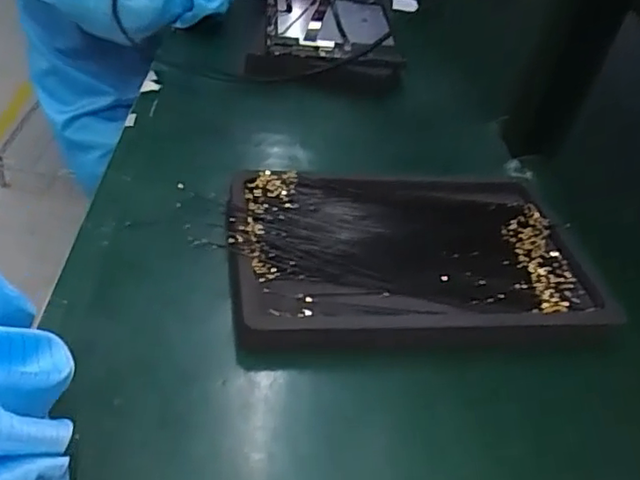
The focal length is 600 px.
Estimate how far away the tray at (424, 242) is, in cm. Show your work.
Opposite edges: (244, 292), (607, 292)
True size ≈ 25.7 cm
Size in pixels = 607 - 244 = 363 px
Distance from the camera = focal length · true size / size in pixels = 600 · 25.7 / 363 = 42.5 cm
